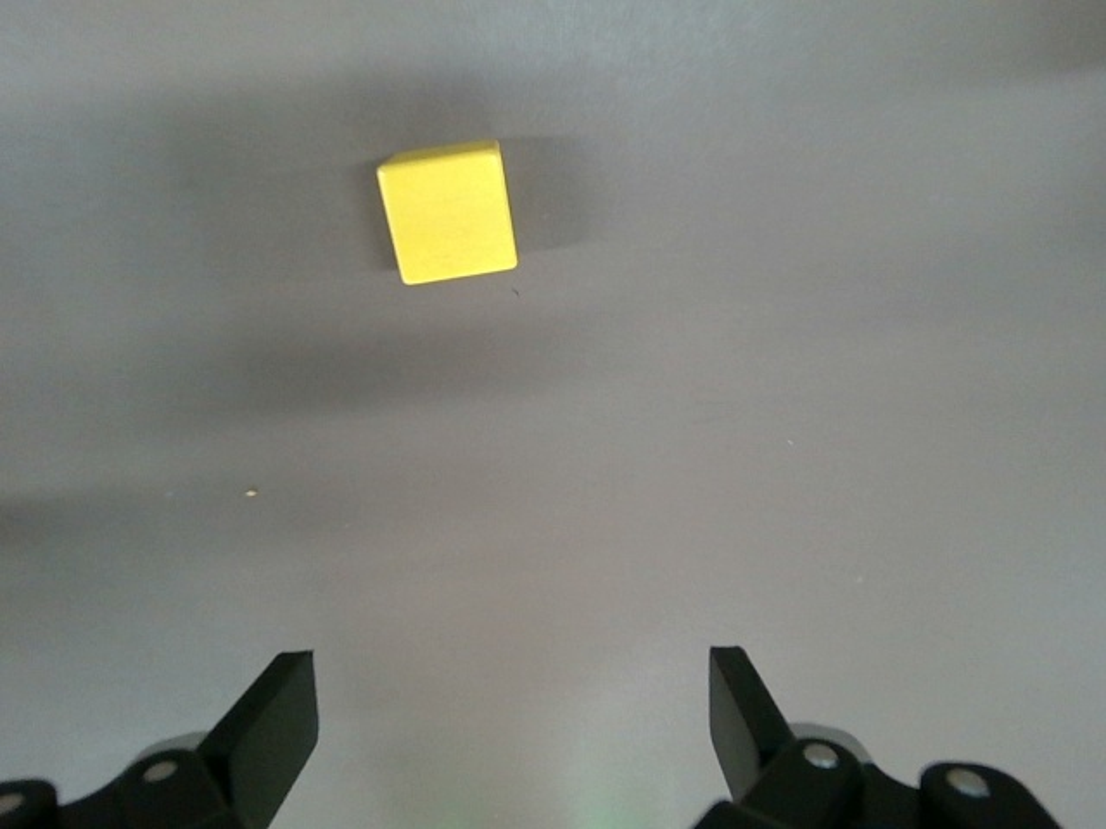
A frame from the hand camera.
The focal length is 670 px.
The real width of the yellow block is roughly 4.9cm.
The yellow block lies at roughly 27.7cm from the camera.
